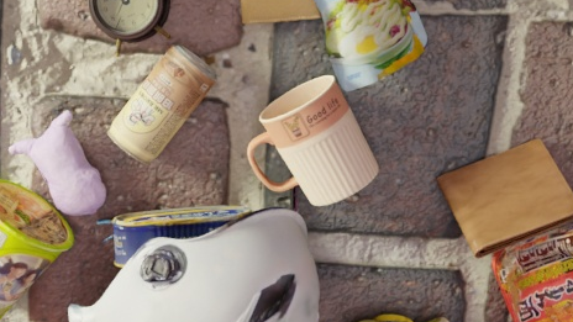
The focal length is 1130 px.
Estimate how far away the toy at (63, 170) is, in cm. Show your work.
Endpoints: (41, 133), (94, 214)
Real size ~ 10.1 cm
Size in the image = sqrt((94 - 41)**2 + (214 - 133)**2) = 97 px
Distance = focal length * real size / size in the image = 1130 * 10.1 / 97 = 117.7 cm
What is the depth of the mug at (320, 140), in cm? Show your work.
Endpoints: (284, 93), (338, 202)
Real size ~ 12.3 cm
Size in the image = sqrt((338 - 284)**2 + (202 - 93)**2) = 122 px
Distance = focal length * real size / size in the image = 1130 * 12.3 / 122 = 113.9 cm
